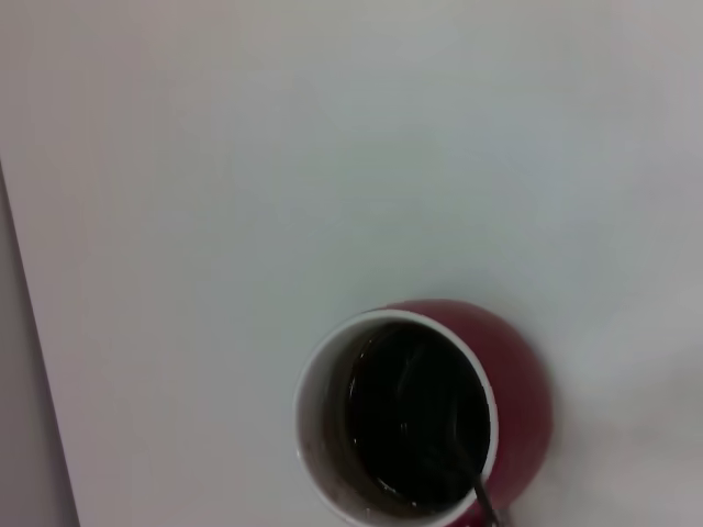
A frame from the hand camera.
Is it the spot at pixel 152,57 or the spot at pixel 654,365 that's farther from the camera?
a: the spot at pixel 152,57
b: the spot at pixel 654,365
Answer:
a: the spot at pixel 152,57
For this image, determine the depth of the spot at pixel 313,448.
a: 26.1 centimeters
b: 7.9 centimeters
c: 47.6 centimeters
d: 14.3 centimeters
Answer:
a: 26.1 centimeters
Please tell me the depth of the spot at pixel 51,21 as seen from the camera.
a: 30.8 centimeters
b: 46.7 centimeters
c: 70.6 centimeters
d: 106.9 centimeters
Answer:
b: 46.7 centimeters
how far past the spot at pixel 626,500 is the spot at pixel 248,257, depth-wise
a: 18.9 centimeters
b: 4.9 centimeters
c: 9.6 centimeters
d: 37.2 centimeters
Answer:
c: 9.6 centimeters
Is the spot at pixel 691,479 nearer than 16 centimeters to the camera or not?
a: No
b: Yes
Answer:
a: No
Report the point-to-point distance between the spot at pixel 626,500 and the spot at pixel 654,365.
a: 15.3 centimeters
b: 3.4 centimeters
c: 5.7 centimeters
d: 9.3 centimeters
Answer:
c: 5.7 centimeters
